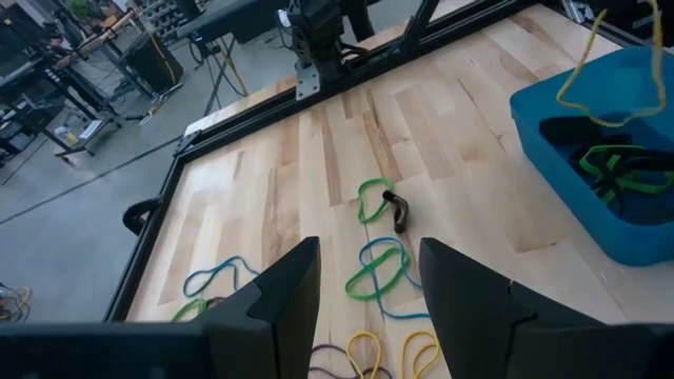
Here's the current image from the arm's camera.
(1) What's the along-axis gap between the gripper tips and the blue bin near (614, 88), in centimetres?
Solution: 26.5cm
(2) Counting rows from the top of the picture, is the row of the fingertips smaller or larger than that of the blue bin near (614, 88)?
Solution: larger
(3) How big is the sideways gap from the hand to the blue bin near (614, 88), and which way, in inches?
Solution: 10.6in to the right
